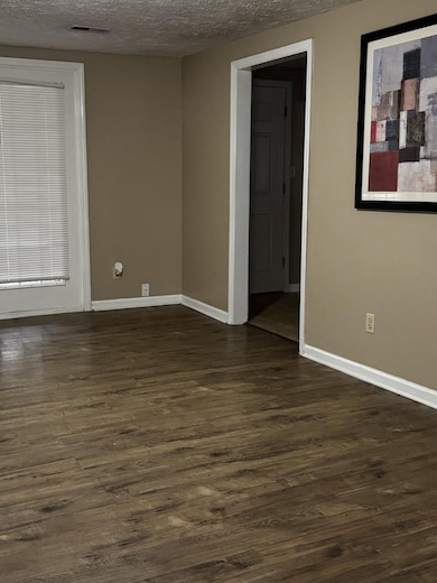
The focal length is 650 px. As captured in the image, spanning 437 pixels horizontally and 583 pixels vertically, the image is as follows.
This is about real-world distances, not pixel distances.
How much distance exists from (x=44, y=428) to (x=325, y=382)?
1772 millimetres

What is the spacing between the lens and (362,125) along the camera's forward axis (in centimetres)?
399

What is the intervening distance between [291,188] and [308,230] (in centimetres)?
237

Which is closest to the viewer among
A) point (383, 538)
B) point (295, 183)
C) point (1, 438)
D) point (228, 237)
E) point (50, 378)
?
point (383, 538)

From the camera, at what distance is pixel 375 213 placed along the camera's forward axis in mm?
4009

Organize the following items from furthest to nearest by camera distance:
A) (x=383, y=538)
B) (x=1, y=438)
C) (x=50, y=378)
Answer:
1. (x=50, y=378)
2. (x=1, y=438)
3. (x=383, y=538)

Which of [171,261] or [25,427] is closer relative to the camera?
[25,427]

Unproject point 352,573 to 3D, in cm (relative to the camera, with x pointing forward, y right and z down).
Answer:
(219, 44, 93)

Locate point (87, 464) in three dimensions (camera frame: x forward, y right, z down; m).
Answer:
(2.91, -0.59, 0.78)

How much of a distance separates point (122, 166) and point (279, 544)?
4.28 meters

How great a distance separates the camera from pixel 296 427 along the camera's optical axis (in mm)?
3397

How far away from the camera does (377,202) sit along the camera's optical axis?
3.96 meters

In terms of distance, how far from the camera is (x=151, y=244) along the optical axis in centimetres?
619

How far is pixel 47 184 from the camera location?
5.64 metres

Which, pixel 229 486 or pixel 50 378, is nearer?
pixel 229 486

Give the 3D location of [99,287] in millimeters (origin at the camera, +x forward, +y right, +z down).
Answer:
(6010, -1124, -38)

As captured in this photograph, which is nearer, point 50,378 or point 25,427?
point 25,427

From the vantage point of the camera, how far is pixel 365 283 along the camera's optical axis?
4136mm

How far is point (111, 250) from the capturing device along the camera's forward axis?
6.00 m

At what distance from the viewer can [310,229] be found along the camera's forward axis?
15.0 ft

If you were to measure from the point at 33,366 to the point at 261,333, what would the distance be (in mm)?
1896

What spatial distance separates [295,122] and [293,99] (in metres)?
0.24

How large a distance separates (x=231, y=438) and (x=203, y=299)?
2.88 metres
